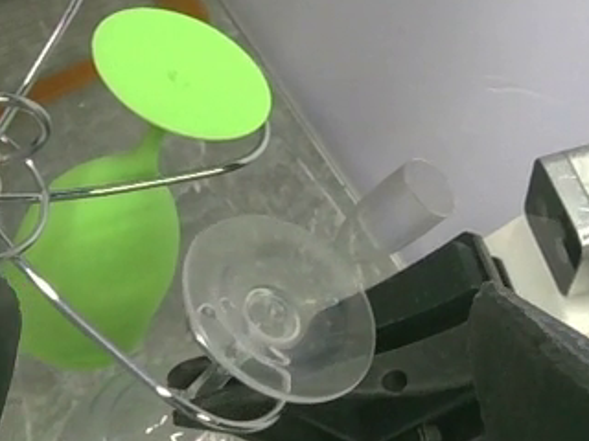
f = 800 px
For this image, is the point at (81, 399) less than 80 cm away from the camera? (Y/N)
Y

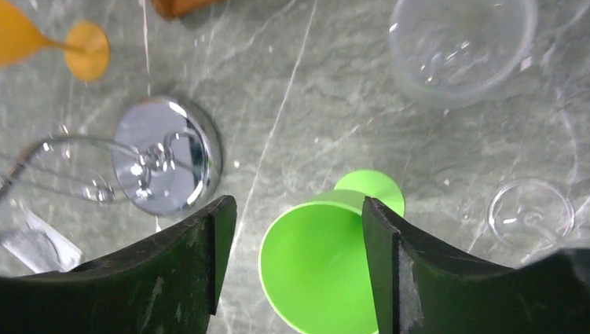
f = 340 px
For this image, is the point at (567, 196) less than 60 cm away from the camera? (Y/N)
Y

